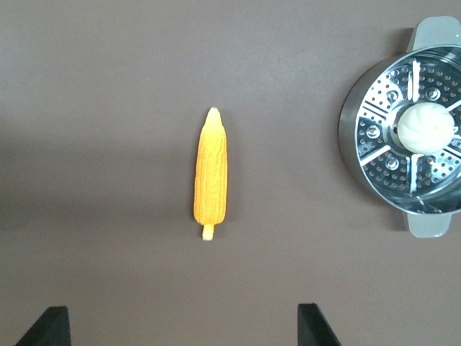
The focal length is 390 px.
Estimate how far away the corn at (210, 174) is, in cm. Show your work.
Actual size ≈ 20.6 cm
Edge pixels: (208, 240), (214, 108)
Apparent size = √((214 − 208)² + (240 − 108)²) = 132 px
Distance from the camera = focal length × actual size ÷ apparent size = 390 × 20.6 ÷ 132 = 60.9 cm
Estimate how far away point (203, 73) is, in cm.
59.0
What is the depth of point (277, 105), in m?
0.59
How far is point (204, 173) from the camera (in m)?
0.57
